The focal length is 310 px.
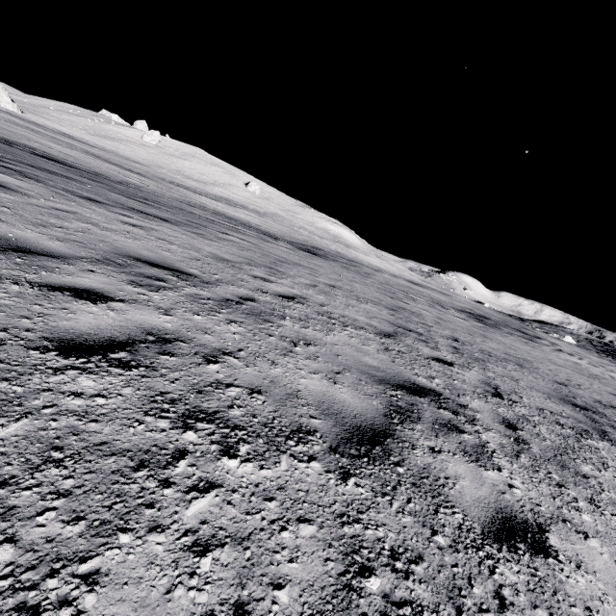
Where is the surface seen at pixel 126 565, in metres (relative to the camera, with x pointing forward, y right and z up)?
(1.13, -0.67, -0.94)

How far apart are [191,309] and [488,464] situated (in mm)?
3488

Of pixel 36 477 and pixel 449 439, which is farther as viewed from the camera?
pixel 449 439

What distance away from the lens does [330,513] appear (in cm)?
169

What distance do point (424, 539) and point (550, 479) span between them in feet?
7.19

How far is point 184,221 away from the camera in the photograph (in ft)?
36.7

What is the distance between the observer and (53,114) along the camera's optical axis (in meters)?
59.5

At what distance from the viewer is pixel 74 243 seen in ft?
14.2

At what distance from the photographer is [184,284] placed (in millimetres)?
4449

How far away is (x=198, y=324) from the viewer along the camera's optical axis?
3338 mm

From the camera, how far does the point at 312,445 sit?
217 cm

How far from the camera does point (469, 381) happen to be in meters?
5.39

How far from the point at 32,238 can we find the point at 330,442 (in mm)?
4392

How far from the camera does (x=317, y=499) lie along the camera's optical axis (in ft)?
5.73

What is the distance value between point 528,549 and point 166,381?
2690 mm

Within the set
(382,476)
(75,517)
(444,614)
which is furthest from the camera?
(382,476)

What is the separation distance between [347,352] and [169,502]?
3196mm

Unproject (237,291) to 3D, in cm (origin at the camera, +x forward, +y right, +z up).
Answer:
(518, -119, 28)

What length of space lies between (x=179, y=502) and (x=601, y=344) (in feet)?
346

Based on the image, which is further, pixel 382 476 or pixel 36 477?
pixel 382 476

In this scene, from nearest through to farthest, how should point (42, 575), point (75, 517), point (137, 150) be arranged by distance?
point (42, 575) < point (75, 517) < point (137, 150)

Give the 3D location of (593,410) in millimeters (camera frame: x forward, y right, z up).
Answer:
(7184, 6656, -2391)

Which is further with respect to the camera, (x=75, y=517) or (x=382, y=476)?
(x=382, y=476)
